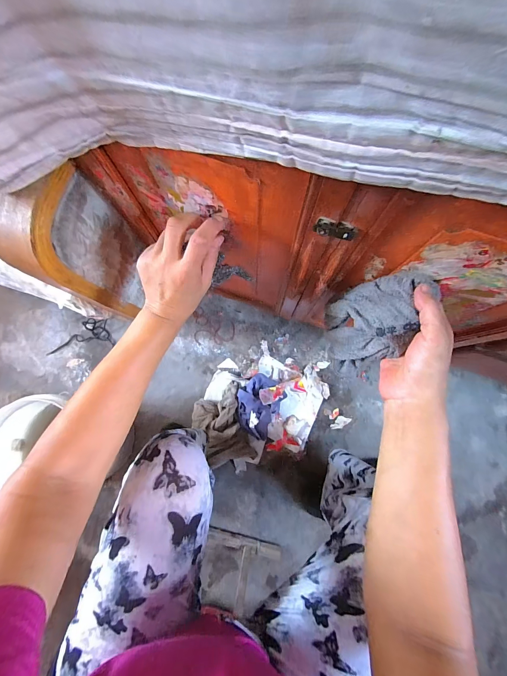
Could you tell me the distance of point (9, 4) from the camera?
6.72 inches

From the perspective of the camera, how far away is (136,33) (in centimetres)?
16.3

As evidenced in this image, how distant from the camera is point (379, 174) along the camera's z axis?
0.616ft

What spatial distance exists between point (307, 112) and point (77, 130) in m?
0.210

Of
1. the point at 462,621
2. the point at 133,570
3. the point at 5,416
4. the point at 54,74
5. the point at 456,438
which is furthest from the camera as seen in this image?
the point at 456,438

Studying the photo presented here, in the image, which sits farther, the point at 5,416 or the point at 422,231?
the point at 5,416

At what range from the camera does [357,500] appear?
418 millimetres

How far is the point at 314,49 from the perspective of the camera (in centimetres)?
14.2

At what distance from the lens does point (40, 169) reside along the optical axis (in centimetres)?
29.0

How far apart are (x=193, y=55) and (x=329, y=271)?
243mm

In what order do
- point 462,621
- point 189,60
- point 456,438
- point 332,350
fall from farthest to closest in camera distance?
1. point 456,438
2. point 332,350
3. point 462,621
4. point 189,60

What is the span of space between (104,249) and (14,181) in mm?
158

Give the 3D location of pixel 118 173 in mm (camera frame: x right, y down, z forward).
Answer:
(-156, -189, 330)

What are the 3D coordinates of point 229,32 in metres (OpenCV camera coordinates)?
(-0.012, -0.152, 0.143)

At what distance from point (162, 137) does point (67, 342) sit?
2.675ft

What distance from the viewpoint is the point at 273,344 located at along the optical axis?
0.854 metres

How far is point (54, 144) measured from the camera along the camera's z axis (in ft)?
0.867

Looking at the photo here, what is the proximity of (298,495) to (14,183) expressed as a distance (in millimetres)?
844

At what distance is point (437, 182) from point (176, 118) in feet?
0.615

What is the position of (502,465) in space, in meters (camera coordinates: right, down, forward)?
(0.684, 0.350, 0.788)

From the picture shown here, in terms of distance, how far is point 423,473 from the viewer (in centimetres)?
28.6

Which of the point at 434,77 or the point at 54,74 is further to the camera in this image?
the point at 54,74

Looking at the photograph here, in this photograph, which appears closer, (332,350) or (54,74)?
(54,74)
